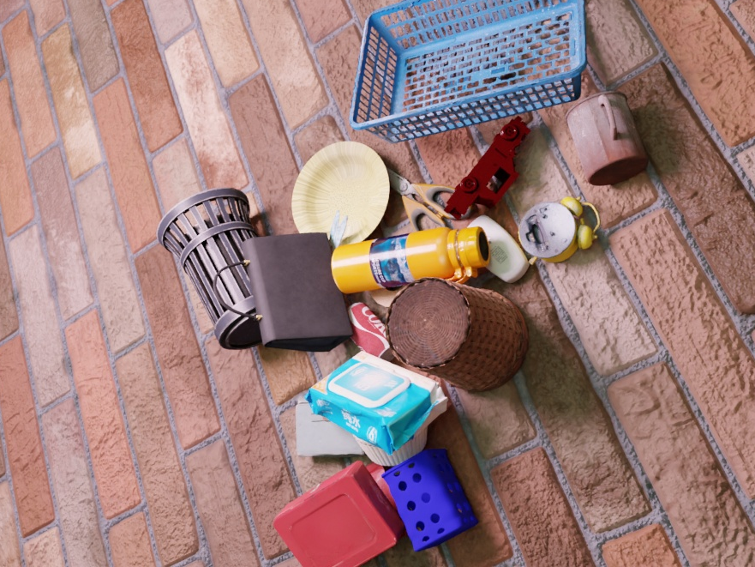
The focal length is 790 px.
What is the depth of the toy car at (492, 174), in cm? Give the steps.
Edge pixels: (528, 127), (456, 219)
Physical size ~ 17.5 cm
Size in the image = sqrt((528 - 456)**2 + (219 - 127)**2) = 117 px
Distance from the camera = focal length * physical size / size in the image = 790 * 17.5 / 117 = 118.2 cm
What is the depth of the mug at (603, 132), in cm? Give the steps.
Edge pixels: (590, 96), (622, 181)
Physical size ~ 12.6 cm
Size in the image = sqrt((622 - 590)**2 + (181 - 96)**2) = 91 px
Distance from the camera = focal length * physical size / size in the image = 790 * 12.6 / 91 = 109.4 cm
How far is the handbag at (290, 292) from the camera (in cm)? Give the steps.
Edge pixels: (298, 234), (298, 351)
Physical size ~ 17.6 cm
Size in the image = 351 - 234 = 117 px
Distance from the camera = focal length * physical size / size in the image = 790 * 17.6 / 117 = 118.8 cm
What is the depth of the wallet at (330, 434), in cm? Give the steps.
Edge pixels: (296, 450), (362, 450)
Physical size ~ 10.2 cm
Size in the image = 362 - 296 = 66 px
Distance from the camera = focal length * physical size / size in the image = 790 * 10.2 / 66 = 122.1 cm
